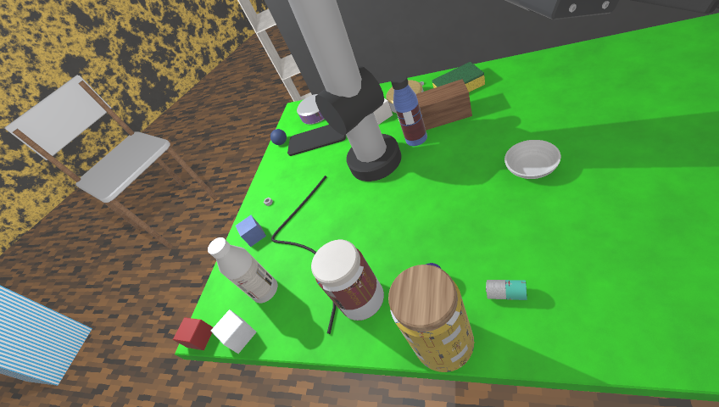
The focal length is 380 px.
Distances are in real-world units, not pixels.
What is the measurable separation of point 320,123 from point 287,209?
27.5 centimetres

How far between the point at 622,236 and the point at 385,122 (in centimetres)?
51.3

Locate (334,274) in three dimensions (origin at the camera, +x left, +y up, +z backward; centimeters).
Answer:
(3.3, -9.2, -49.4)

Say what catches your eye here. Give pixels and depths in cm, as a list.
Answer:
- jar (348, 280): 49.3 cm
- bottle (408, 111): 71.7 cm
- can (309, 111): 93.8 cm
- cube (233, 331): 58.6 cm

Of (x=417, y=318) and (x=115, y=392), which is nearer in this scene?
(x=417, y=318)

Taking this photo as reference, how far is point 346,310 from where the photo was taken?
21.54 inches

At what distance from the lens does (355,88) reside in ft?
2.061

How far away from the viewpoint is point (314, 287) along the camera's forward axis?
640 millimetres

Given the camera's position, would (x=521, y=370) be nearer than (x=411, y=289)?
No

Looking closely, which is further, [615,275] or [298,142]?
[298,142]

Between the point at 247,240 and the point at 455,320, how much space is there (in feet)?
1.549

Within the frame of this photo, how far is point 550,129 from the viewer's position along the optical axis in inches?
27.08

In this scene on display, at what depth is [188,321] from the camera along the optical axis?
634 millimetres

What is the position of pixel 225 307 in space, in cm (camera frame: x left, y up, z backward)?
(23.9, -18.6, -67.7)

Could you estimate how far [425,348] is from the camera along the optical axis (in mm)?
425

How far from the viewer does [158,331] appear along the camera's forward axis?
1.805m

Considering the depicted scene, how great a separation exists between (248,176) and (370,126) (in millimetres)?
1820

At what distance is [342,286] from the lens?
0.498m
